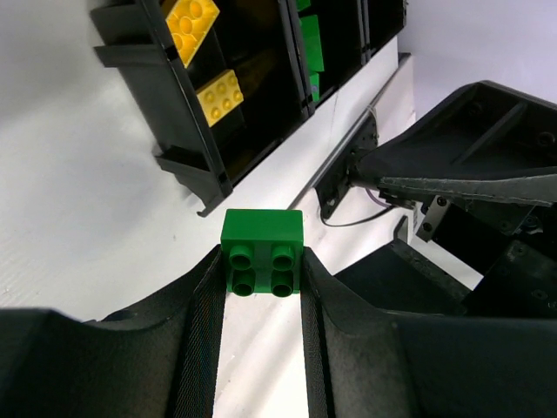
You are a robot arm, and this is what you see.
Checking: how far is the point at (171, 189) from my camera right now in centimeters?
30.7 cm
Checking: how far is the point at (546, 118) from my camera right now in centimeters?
13.5 cm
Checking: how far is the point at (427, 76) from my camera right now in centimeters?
68.2 cm
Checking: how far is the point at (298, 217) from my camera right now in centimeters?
13.4 cm
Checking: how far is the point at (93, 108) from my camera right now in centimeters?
23.7 cm
